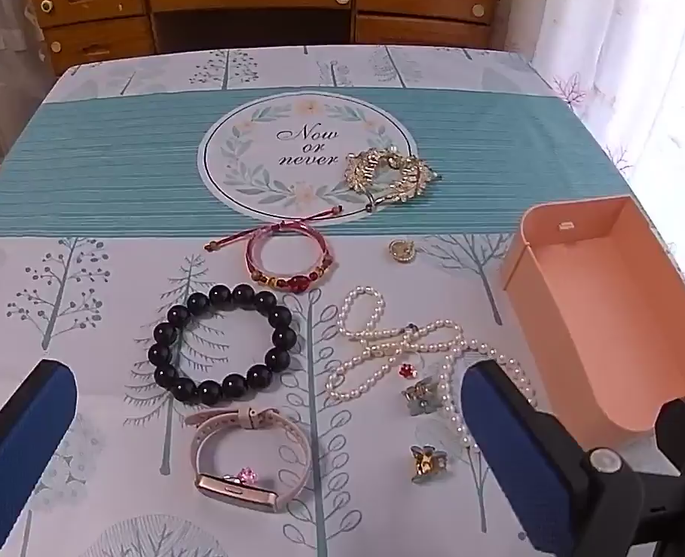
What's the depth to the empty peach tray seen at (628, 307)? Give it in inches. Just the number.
12.7
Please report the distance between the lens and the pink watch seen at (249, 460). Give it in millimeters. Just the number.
246
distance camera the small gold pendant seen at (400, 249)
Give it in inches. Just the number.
13.6
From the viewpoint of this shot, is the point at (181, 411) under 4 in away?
nope
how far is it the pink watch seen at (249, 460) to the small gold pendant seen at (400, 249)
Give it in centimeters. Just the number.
18.6
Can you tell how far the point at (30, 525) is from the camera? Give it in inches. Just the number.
7.8
